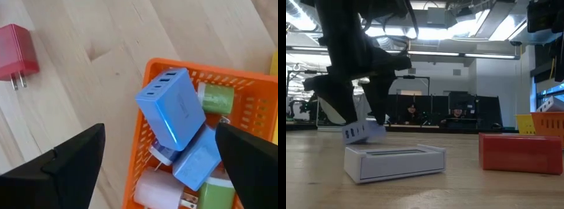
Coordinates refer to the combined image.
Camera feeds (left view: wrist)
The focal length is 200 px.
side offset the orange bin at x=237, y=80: 3 in to the right
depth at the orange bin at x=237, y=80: 7 in
